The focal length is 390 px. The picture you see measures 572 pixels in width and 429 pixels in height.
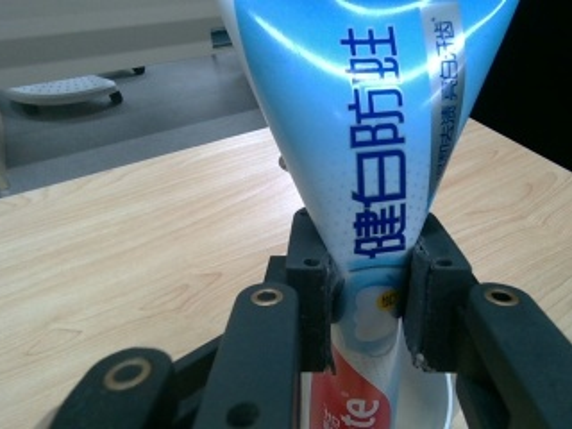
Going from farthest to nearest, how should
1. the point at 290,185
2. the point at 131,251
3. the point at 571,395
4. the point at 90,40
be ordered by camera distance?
the point at 90,40, the point at 290,185, the point at 131,251, the point at 571,395

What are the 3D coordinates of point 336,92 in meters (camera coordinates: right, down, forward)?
(0.010, -0.023, 0.071)

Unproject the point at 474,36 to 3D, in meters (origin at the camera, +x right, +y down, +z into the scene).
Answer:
(0.035, -0.033, 0.070)

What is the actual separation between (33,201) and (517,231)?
44.5 centimetres

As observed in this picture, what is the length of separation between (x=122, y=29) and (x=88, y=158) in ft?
1.70

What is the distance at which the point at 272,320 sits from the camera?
0.07 meters

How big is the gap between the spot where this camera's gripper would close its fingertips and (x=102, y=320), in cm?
23.0

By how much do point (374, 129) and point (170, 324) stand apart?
241 mm

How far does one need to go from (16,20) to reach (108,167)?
0.52 metres

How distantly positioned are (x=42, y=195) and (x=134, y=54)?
115.9 cm

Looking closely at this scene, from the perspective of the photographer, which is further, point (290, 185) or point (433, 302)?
point (290, 185)

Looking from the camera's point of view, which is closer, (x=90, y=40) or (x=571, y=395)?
(x=571, y=395)

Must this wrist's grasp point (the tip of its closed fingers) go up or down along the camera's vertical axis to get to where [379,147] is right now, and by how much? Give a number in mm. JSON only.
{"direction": "up", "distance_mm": 20}

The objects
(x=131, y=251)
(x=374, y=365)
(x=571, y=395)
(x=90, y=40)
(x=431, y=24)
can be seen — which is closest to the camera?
(x=571, y=395)

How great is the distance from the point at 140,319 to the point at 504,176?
373 mm

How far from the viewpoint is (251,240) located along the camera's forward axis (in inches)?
13.14

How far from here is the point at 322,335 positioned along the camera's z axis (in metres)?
0.08

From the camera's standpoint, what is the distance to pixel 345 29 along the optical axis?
7.0 centimetres

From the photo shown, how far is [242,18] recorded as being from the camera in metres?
0.07

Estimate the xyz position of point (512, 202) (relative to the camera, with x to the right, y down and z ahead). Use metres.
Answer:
(0.222, -0.011, 0.362)

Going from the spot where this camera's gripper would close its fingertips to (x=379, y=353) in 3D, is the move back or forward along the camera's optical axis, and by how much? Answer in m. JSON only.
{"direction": "back", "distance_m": 0.019}

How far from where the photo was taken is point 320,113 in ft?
0.24

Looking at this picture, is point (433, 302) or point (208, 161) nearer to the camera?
point (433, 302)

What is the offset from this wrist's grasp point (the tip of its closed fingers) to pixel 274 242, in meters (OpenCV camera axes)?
(-0.029, 0.016, 0.219)

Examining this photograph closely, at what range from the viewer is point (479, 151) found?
1.424ft

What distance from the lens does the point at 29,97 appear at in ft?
5.80

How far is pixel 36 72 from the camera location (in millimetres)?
1283
